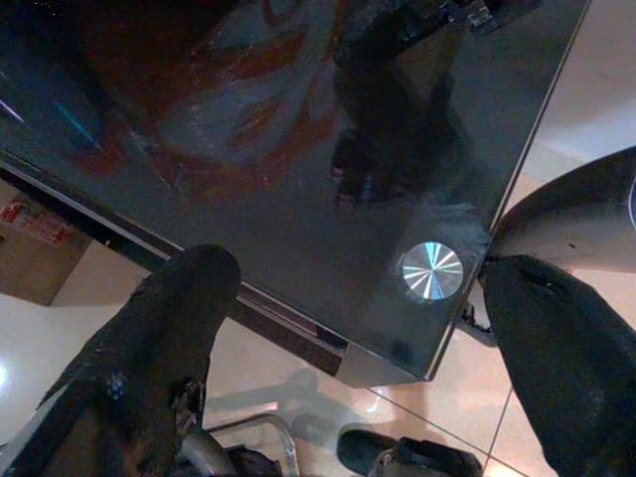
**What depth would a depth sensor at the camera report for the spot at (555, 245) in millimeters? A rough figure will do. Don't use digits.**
three hundred fifty millimetres

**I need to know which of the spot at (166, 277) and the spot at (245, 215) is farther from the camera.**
the spot at (245, 215)

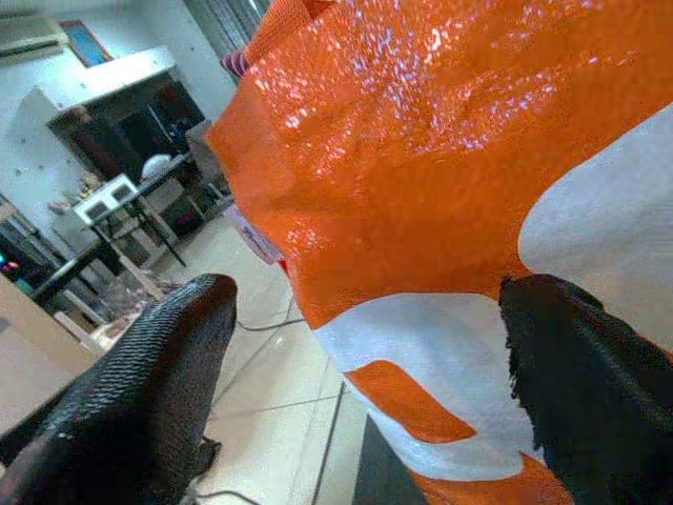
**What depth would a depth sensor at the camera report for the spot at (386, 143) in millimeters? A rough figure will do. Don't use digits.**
one hundred forty-eight millimetres

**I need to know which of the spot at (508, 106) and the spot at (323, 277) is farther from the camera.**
the spot at (323, 277)

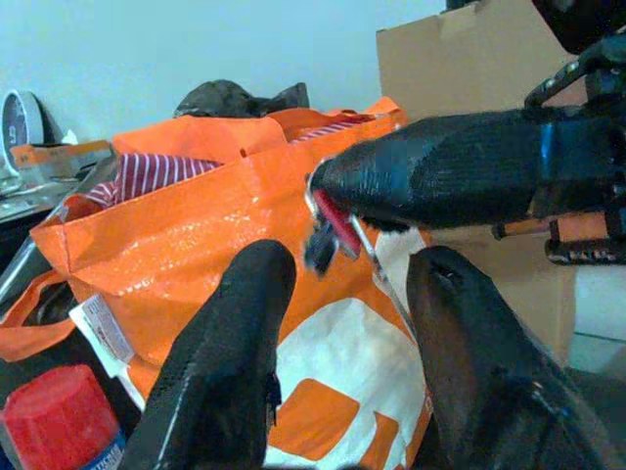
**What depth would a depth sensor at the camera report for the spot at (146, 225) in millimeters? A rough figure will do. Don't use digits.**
two hundred thirty-seven millimetres

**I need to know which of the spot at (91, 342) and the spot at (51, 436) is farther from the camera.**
the spot at (51, 436)

